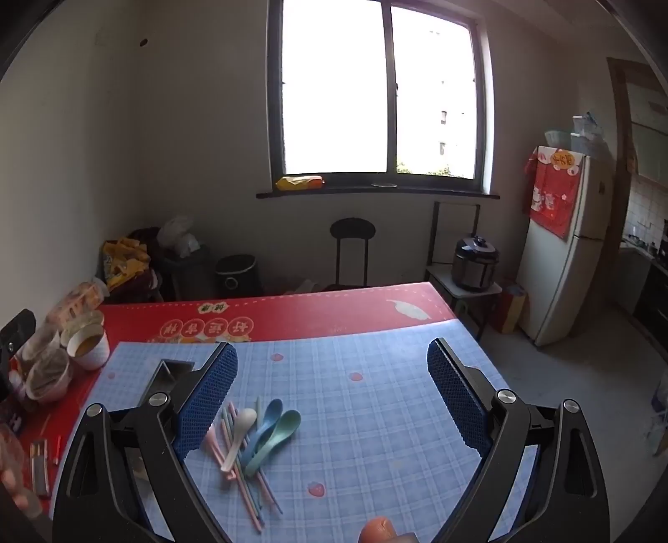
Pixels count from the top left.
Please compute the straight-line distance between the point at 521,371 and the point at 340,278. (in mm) 1346 millimetres
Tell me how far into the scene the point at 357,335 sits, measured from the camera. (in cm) 61.6 centimetres
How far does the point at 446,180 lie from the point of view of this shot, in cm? 150.6 centimetres
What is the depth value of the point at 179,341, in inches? 23.1 inches
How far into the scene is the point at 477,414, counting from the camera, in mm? 65 millimetres
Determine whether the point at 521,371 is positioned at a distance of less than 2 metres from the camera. yes
